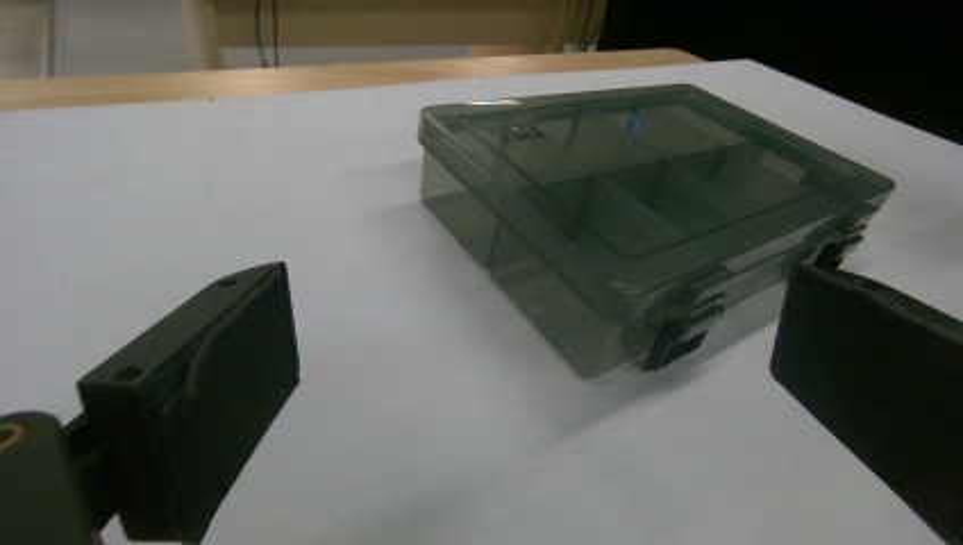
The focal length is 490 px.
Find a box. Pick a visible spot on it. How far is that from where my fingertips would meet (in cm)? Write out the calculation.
Where the fingertips would meet: pixel (525, 281), depth ≈ 11.2 cm
Box: pixel (587, 200), depth ≈ 18.5 cm
Ahead = object depth − fingertip depth = 18.5 − 11.2 = 7.3 cm
Right of the fingertips ≈ 3.0 cm
Down from the fingertips ≈ -2.9 cm
Straight-line distance = √(ahead² + right² + down²) = √(7.3² + 3.0² + (-2.9)²) = 8.4 cm
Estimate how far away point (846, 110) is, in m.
0.496
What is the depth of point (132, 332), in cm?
16.1
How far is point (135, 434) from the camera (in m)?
0.056
